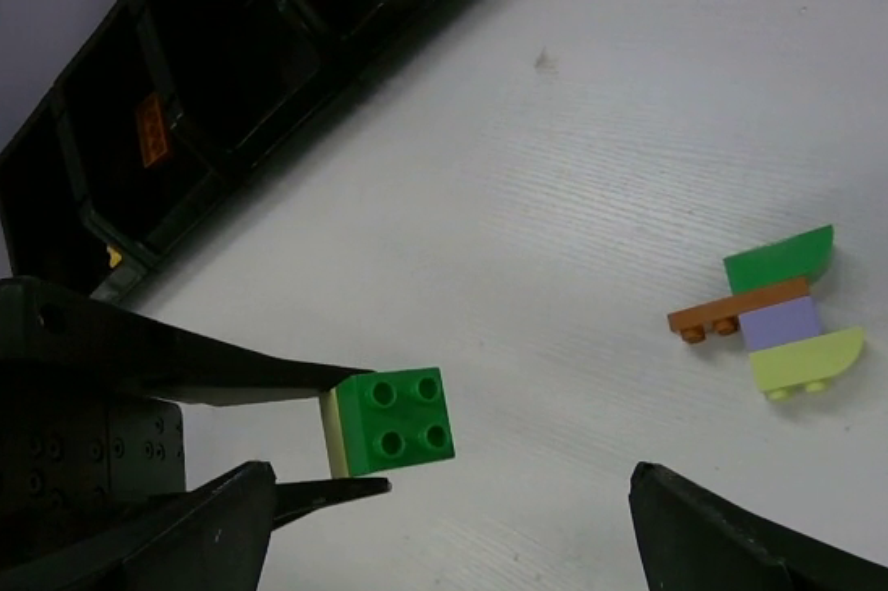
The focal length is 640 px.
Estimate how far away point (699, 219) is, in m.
0.341
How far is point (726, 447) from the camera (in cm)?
32.9
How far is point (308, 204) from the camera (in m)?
0.488
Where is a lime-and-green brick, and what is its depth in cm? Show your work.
Position in the image: (384, 420)
Edges: (377, 373), (394, 469)
Span in pixels = √((394 - 377)² + (469 - 373)²) = 97 px
True span ≈ 3.1 cm
Depth = focal length · true span / span in pixels = 640 · 3.1 / 97 = 20.5 cm
